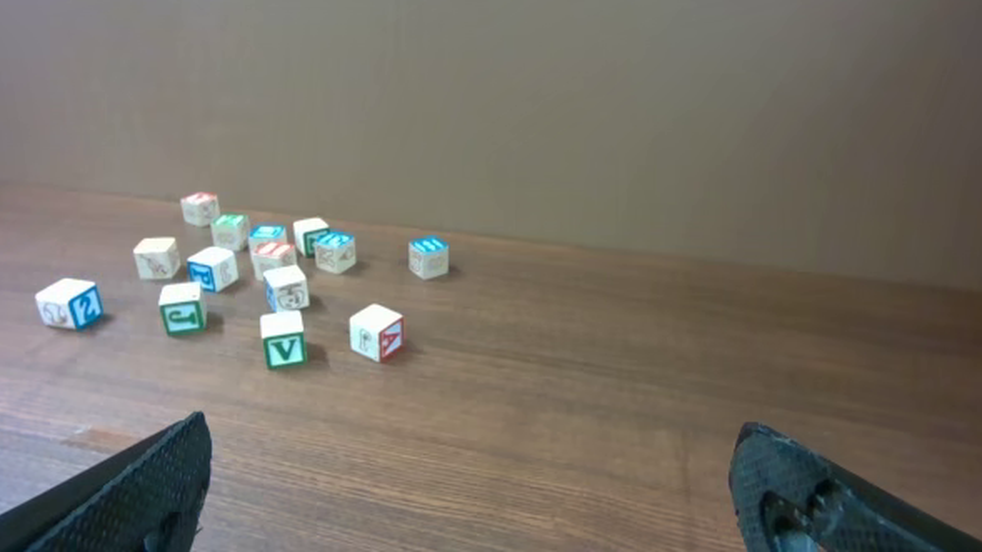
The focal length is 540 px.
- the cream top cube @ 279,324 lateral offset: left: 14.4 cm
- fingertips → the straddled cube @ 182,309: 40.5 cm
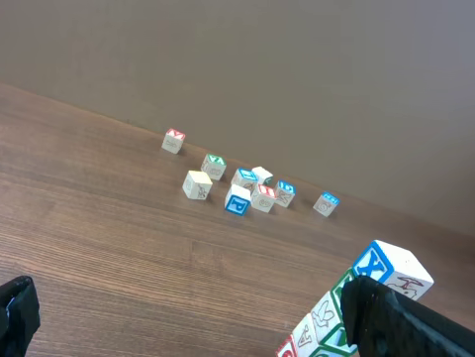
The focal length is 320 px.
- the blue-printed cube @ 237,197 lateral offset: right: 6.0 cm
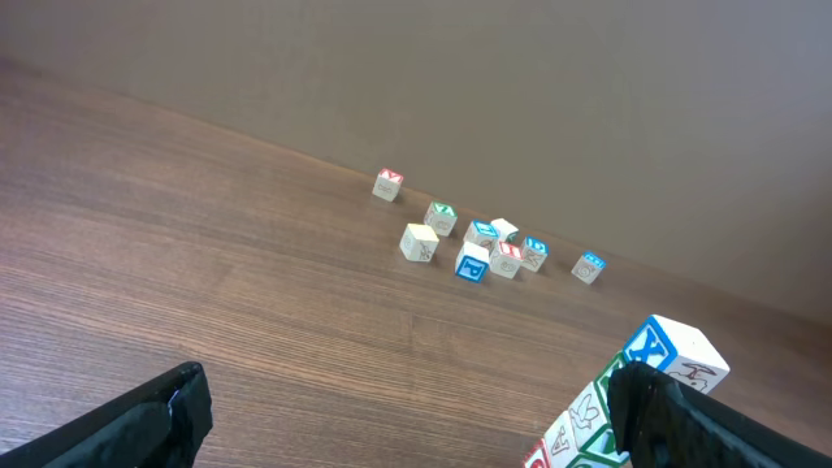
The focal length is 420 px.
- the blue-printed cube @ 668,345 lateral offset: right: 12.7 cm
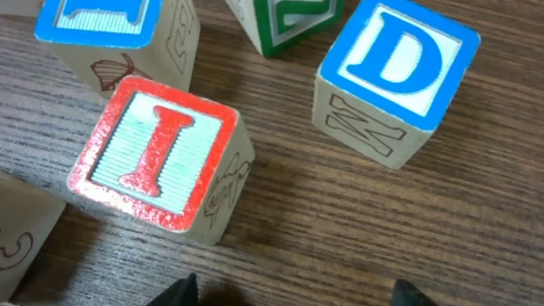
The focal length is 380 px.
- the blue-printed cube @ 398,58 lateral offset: right: 2.5 cm
